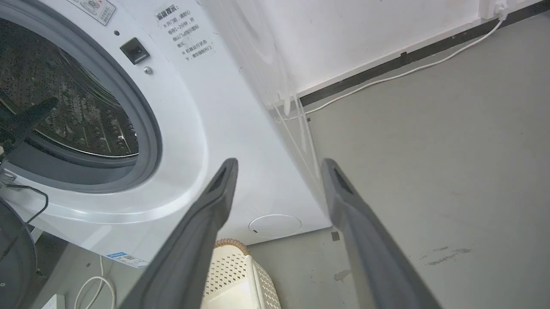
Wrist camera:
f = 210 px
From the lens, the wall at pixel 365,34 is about 682 mm away.
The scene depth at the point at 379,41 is 696 mm.
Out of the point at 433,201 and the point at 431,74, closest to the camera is the point at 433,201.
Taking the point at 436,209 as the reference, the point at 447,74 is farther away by 214 mm.
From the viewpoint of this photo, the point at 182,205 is 386 mm away.
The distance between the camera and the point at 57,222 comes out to 432 mm.
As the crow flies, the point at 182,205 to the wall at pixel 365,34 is 735 mm.
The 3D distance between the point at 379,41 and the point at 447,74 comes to 235 mm.
